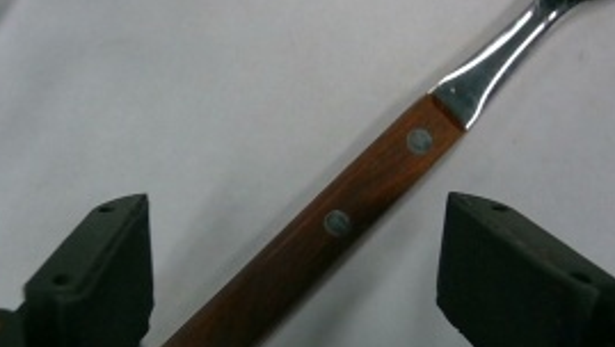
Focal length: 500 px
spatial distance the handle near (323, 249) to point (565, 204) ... 0.061 meters
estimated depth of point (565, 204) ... 0.128 meters
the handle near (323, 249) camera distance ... 0.119 meters
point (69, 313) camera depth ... 0.059 meters
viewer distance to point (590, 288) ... 0.068 meters
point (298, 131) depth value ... 0.126 meters
